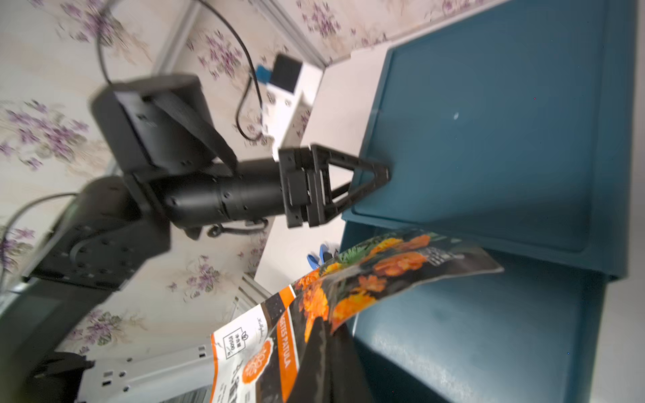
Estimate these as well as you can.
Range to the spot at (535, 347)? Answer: About 16.9 centimeters.
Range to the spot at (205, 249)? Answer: About 64.1 centimeters.
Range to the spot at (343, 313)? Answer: About 7.8 centimeters.
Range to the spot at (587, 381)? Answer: About 14.7 centimeters.
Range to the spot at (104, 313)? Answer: About 51.2 centimeters.
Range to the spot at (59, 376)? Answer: About 25.4 centimeters.
